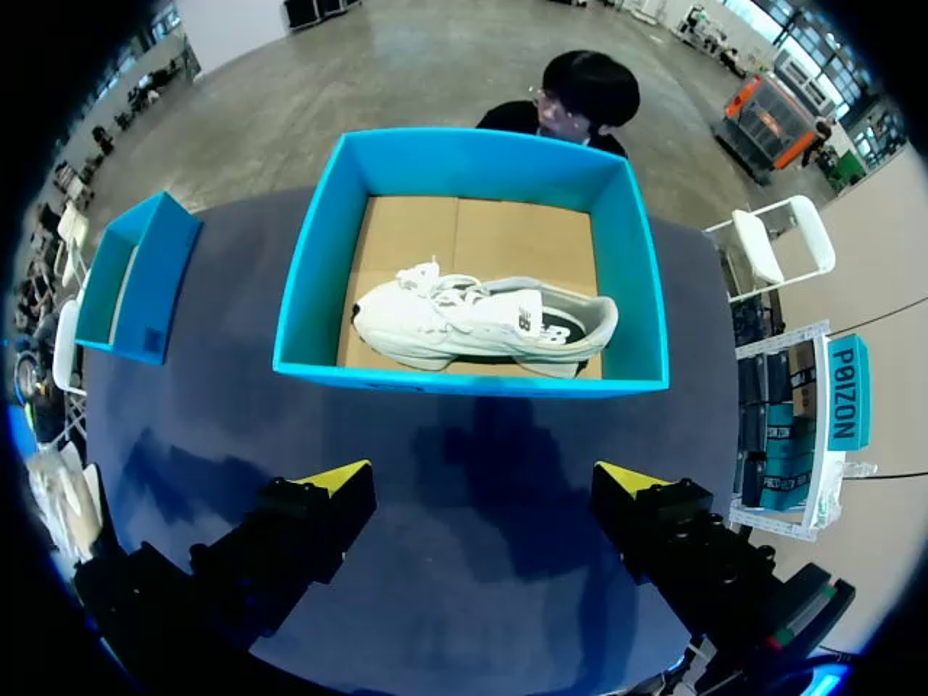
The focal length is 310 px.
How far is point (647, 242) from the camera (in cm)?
28.7
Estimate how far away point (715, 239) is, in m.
1.458
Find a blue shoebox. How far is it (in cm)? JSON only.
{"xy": [461, 163], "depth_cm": 34.7}
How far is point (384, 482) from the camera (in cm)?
34.8
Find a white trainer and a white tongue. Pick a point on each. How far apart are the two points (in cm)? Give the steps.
White trainer: at (427, 319), depth ≈ 29.9 cm
White tongue: at (516, 308), depth ≈ 29.2 cm
Gap across the image ≈ 8.9 cm
Depth gap = 29.9 - 29.2 = 0.7 cm
Straight-line distance = √(gap across the image² + depth gap²) = √(8.9² + 0.7²) = 8.9 cm
